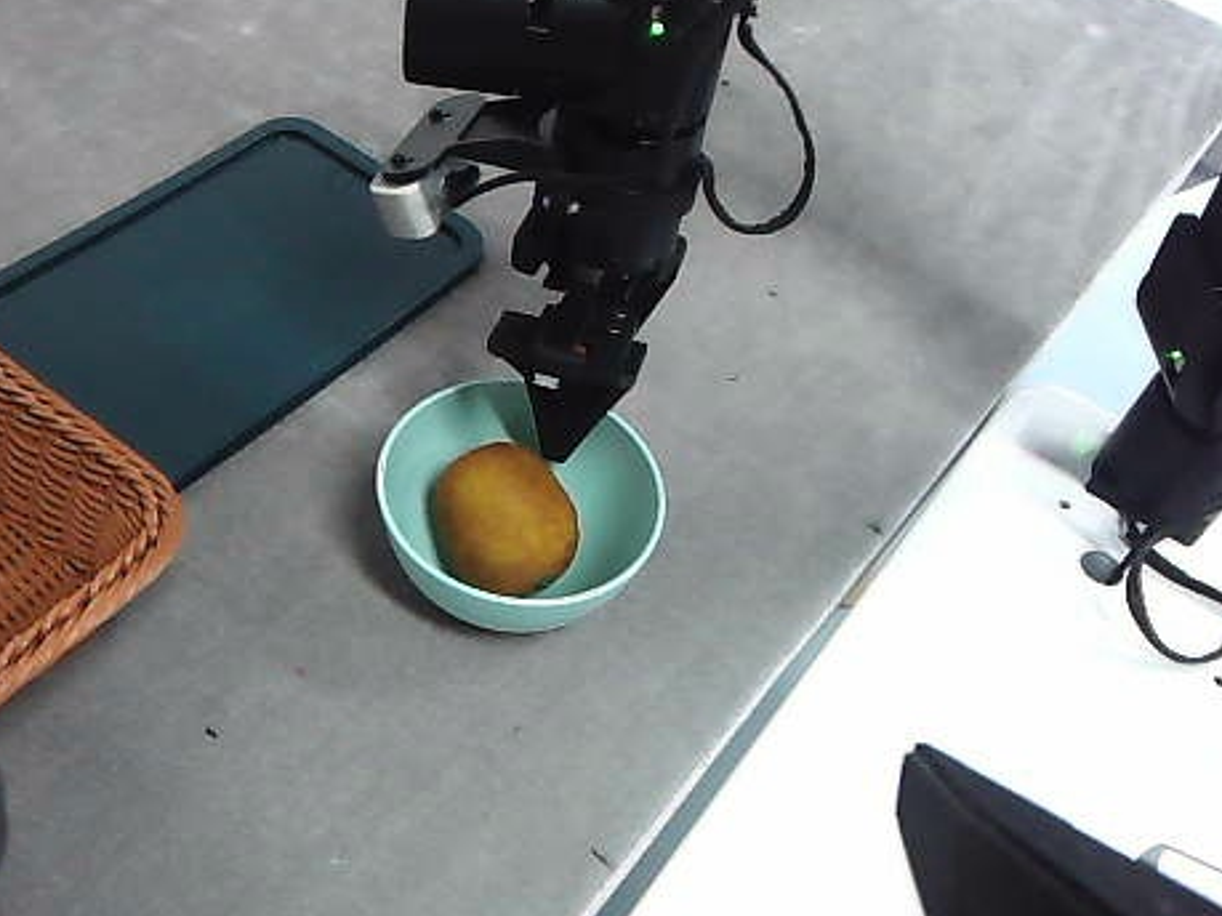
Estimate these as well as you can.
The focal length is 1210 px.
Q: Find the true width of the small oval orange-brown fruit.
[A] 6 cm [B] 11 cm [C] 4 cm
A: [A]
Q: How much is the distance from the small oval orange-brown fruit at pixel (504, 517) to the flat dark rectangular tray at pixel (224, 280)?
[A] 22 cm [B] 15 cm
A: [A]
